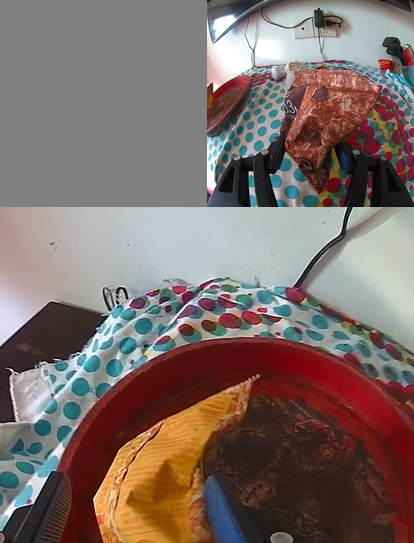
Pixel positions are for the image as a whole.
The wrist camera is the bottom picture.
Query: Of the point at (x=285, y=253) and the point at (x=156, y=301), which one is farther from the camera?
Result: the point at (x=156, y=301)
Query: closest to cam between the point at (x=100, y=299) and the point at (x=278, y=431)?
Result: the point at (x=278, y=431)
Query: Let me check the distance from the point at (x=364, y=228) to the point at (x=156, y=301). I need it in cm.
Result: roughly 31.5 centimetres
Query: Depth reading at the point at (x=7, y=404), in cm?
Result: roughly 43.0 centimetres
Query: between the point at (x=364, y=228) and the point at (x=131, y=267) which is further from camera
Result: the point at (x=131, y=267)
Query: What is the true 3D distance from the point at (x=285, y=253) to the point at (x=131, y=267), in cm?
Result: roughly 25.7 centimetres
